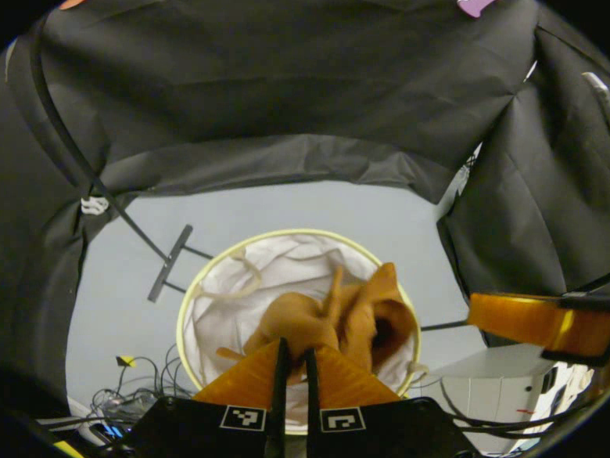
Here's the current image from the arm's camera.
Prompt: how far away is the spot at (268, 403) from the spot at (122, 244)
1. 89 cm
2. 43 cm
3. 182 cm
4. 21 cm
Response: 1

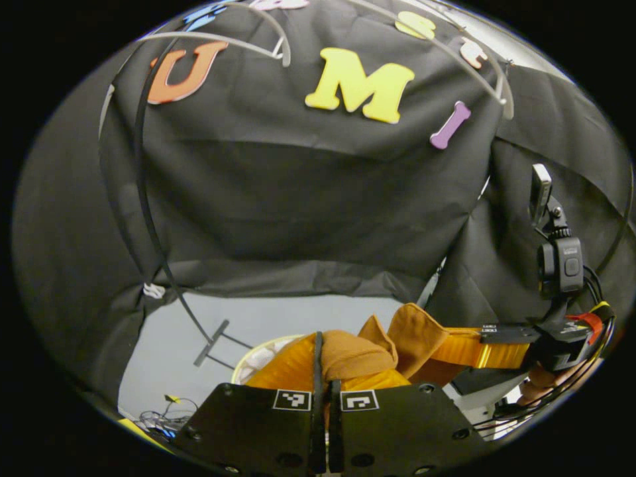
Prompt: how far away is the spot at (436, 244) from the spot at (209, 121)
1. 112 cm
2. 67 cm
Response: 1

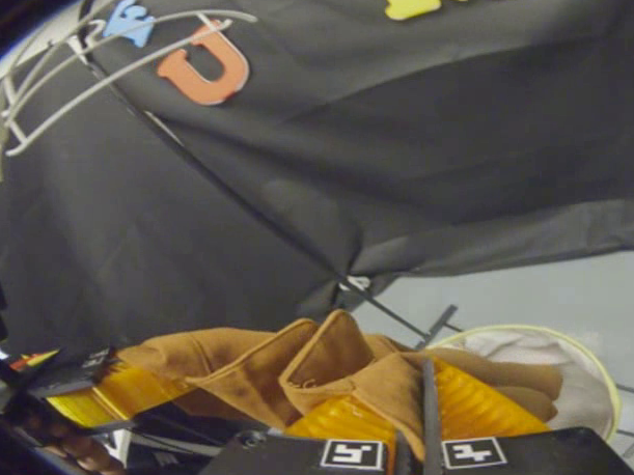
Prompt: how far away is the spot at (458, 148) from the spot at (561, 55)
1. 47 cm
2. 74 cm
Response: 1

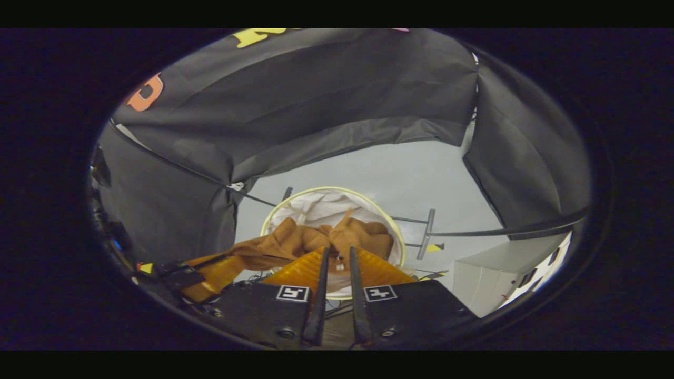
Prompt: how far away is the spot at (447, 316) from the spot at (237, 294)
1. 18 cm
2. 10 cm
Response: 2

